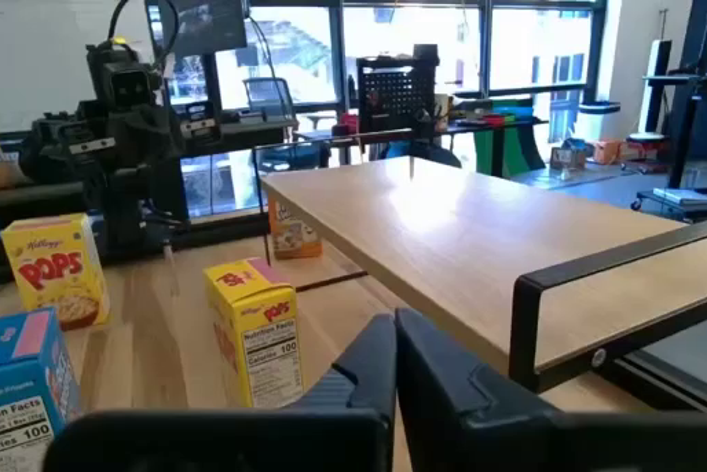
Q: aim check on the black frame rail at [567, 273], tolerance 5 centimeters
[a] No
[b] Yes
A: a
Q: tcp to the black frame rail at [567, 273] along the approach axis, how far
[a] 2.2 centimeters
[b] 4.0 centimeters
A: b
